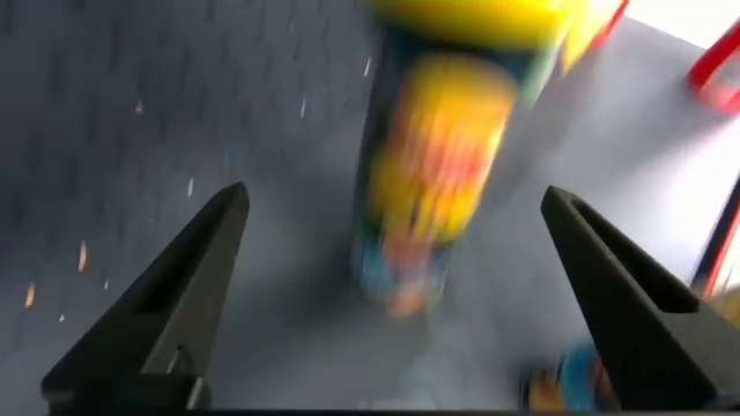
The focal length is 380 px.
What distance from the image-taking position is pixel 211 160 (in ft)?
0.86

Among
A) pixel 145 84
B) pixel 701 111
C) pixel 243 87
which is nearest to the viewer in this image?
pixel 145 84

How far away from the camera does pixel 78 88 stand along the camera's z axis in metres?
0.18

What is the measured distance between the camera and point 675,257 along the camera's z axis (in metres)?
0.26

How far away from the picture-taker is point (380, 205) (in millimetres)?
155

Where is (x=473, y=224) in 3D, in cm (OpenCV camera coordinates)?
(7.3, 0.7, 26.9)

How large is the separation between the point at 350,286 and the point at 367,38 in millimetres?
202

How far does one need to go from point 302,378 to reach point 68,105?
185mm

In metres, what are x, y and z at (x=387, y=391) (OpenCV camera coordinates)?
(0.009, 0.099, 0.213)

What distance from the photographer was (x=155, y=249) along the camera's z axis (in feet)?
0.88

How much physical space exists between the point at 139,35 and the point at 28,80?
0.05 metres

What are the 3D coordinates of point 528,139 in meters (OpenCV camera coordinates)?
(0.133, -0.064, 0.316)

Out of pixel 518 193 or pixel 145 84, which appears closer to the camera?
pixel 145 84

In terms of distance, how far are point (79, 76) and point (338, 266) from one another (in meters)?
0.17

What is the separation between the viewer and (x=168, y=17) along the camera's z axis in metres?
0.19

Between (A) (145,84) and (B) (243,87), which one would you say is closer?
(A) (145,84)

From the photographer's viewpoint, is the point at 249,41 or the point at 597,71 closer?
the point at 249,41

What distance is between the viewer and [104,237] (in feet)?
0.77

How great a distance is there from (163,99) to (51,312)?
15.0cm

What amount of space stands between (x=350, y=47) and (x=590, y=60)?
9.89 inches

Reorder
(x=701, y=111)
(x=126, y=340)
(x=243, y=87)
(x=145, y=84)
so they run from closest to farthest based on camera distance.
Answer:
(x=126, y=340) → (x=145, y=84) → (x=243, y=87) → (x=701, y=111)

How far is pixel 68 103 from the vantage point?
0.18 metres

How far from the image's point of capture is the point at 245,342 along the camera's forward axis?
227mm
